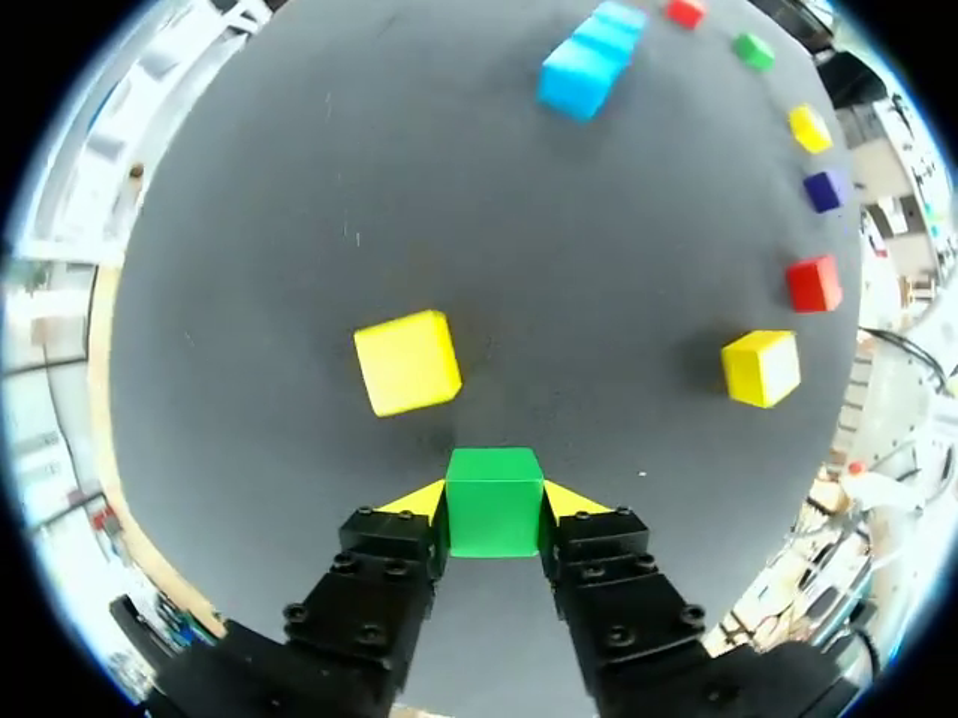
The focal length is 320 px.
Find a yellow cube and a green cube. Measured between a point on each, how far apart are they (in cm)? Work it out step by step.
Yellow cube: at (407, 361), depth ≈ 10.6 cm
Green cube: at (493, 486), depth ≈ 9.6 cm
Difference across the image ≈ 5.0 cm
Depth difference = 10.6 − 9.6 = 1.0 cm
Straight-line distance = √(difference across the image² + depth difference²) = √(5.0² + 1.0²) = 5.1 cm
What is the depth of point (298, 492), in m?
0.14
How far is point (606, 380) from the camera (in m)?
0.14
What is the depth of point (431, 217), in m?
0.13
